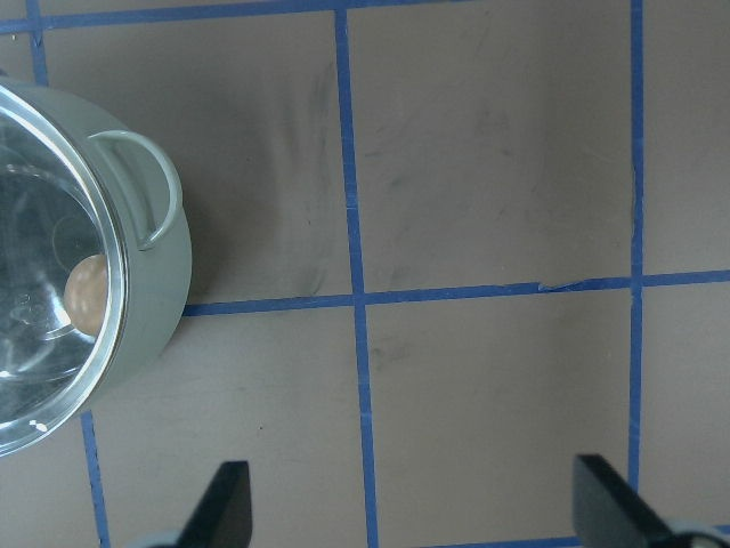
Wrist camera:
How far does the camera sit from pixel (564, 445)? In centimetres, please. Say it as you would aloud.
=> forty-six centimetres
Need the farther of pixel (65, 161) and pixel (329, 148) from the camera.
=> pixel (329, 148)
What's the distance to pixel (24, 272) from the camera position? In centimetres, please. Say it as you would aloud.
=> thirty-nine centimetres
